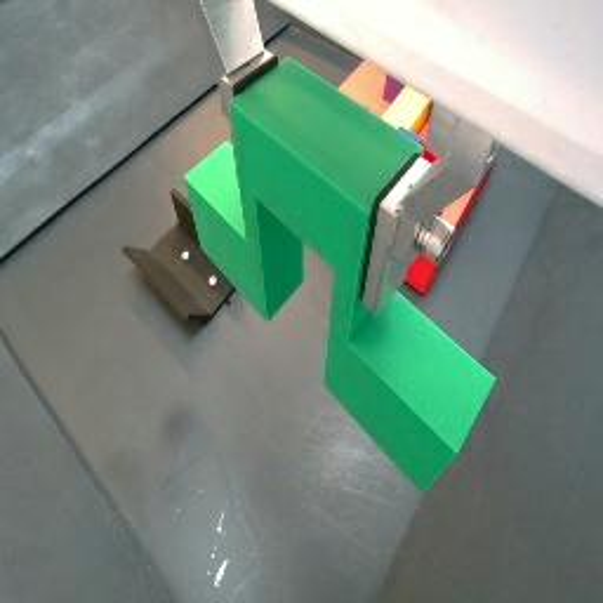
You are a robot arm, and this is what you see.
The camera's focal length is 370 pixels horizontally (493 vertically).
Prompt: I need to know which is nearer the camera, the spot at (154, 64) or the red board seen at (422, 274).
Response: The red board seen at (422, 274).

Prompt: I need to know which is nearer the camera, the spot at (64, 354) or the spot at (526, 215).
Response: The spot at (64, 354).

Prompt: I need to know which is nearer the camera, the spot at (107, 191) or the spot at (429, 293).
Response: The spot at (429, 293).

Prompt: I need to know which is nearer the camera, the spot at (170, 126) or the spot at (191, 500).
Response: The spot at (191, 500).

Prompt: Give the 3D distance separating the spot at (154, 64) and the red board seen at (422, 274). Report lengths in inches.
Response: 19.3 inches.

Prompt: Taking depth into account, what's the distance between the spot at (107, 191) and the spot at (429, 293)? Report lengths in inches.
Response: 18.5 inches.

